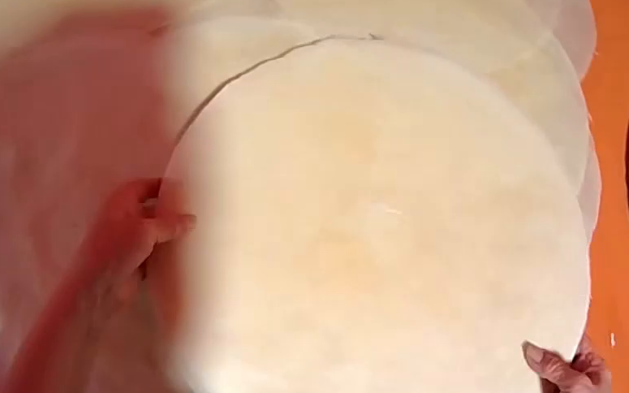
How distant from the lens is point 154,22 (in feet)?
1.50

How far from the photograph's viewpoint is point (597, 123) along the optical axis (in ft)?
1.60

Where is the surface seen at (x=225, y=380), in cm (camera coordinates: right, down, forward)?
(-6.9, 14.4, 36.9)

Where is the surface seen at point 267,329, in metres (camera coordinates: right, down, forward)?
(-0.036, 0.104, 0.380)

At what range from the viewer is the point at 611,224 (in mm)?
471

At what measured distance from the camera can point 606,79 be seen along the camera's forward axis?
1.657 feet

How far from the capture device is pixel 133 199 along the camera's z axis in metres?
0.36

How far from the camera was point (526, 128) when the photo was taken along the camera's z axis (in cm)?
46.8

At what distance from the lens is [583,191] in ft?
1.50

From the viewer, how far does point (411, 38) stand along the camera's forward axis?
0.48 m

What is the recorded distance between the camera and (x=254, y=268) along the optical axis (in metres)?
0.39

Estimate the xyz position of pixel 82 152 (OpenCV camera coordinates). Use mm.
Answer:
(-206, -46, 416)
